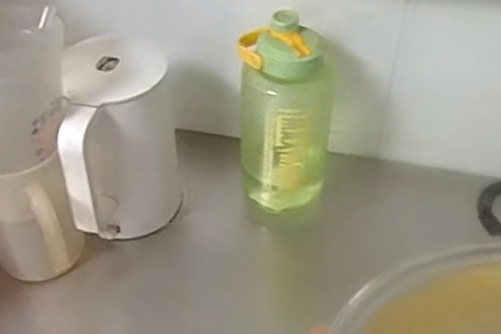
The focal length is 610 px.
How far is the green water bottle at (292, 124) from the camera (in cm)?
77.5
